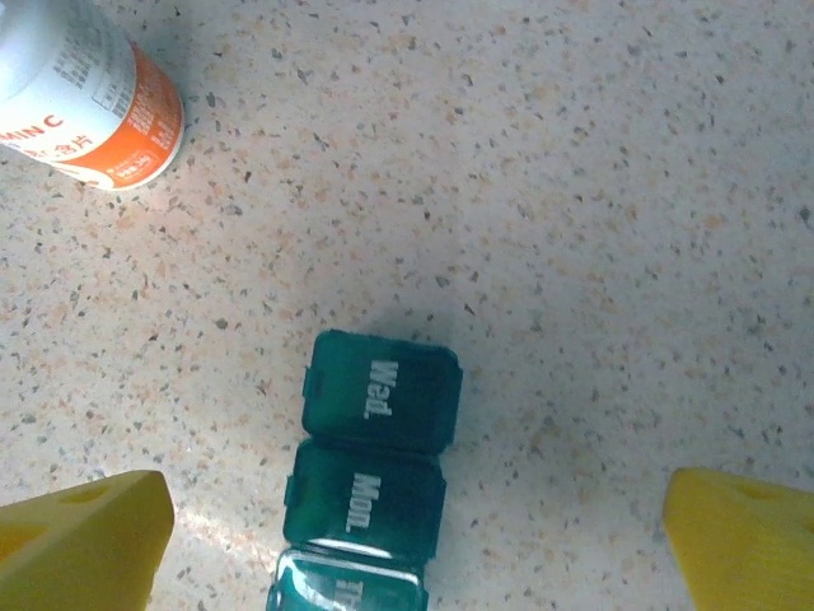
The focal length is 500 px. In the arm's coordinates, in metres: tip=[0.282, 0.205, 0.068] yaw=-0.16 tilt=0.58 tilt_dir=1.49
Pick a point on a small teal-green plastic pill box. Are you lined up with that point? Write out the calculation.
Small teal-green plastic pill box: pixel (374, 391)
Where the gripper would land: (423, 459)
Error right in the picture ~ -0.012 m
Error up in the picture ~ 0.018 m
Picture right, in the arm's axes = (cos(yaw), sin(yaw)) = (cos(-0.16), sin(-0.16)) = (0.987, -0.159)
Picture up, in the arm's axes = (-sin(yaw), cos(yaw)) = (0.159, 0.987)
Move = error right * picture right + error up * picture up = -0.012 * (0.987, -0.159) + 0.018 * (0.159, 0.987) = (-0.009, 0.020) m
Target = tip + move = (0.282, 0.205) + (-0.009, 0.020) = (0.273, 0.225) m
Length of the move = sqrt((-0.009)**2 + 0.020**2) = 0.022 m
Lined up (within 0.02 m)? 0.022 >= 0.02, so no
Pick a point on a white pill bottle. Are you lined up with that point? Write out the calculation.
White pill bottle: pixel (89, 107)
Where the gripper would land: (423, 459)
Error right in the picture ~ -0.081 m
Error up in the picture ~ 0.089 m
Picture right, in the arm's axes = (cos(yaw), sin(yaw)) = (cos(-0.16), sin(-0.16)) = (0.987, -0.159)
Picture up, in the arm's axes = (-sin(yaw), cos(yaw)) = (0.159, 0.987)
Move = error right * picture right + error up * picture up = -0.081 * (0.987, -0.159) + 0.089 * (0.159, 0.987) = (-0.066, 0.101) m
Target = tip + move = (0.282, 0.205) + (-0.066, 0.101) = (0.216, 0.306) m
Length of the move = sqrt((-0.066)**2 + 0.101**2) = 0.121 m
Lined up (within 0.02 m)? 0.121 >= 0.02, so no
